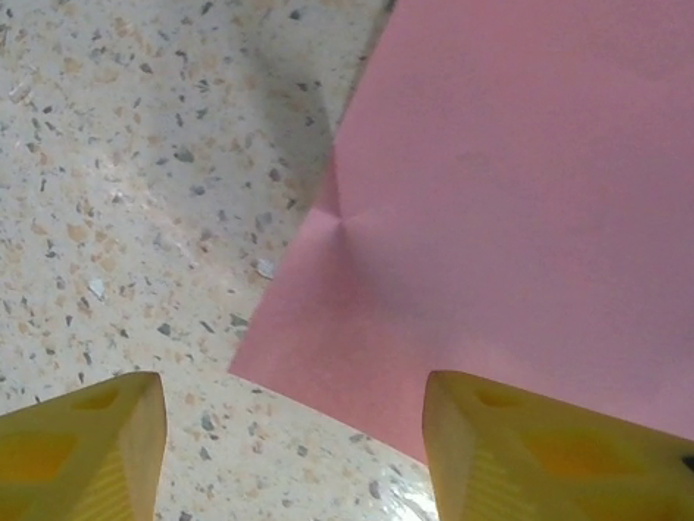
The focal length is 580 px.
To center the pink sheet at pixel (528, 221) on the gripper's axis, what sideways and vertical motion is required? In cm, please.
Answer: right: 4.5 cm, then up: 1.8 cm
Would the gripper still be short of the pink sheet after advancing 5 cm in the direction it points?
Answer: no
